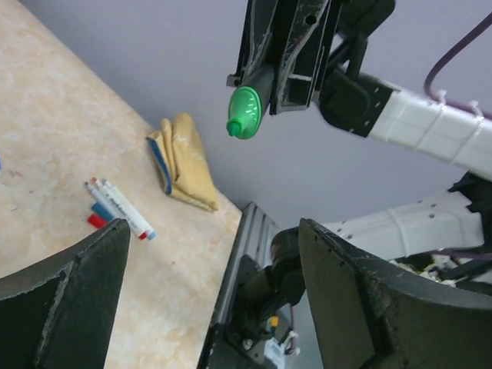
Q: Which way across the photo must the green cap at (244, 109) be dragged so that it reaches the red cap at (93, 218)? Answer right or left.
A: left
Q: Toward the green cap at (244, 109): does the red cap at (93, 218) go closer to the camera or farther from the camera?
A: closer
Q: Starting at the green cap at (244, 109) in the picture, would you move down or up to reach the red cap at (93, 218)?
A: down
